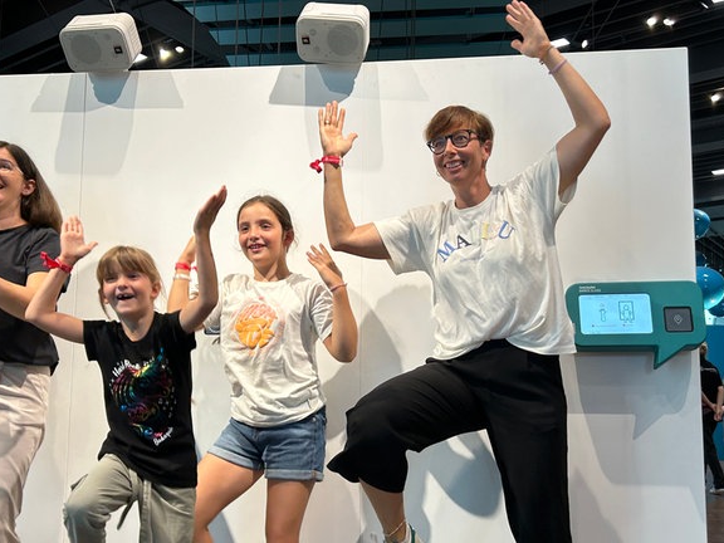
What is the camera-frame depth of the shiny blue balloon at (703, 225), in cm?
889.8
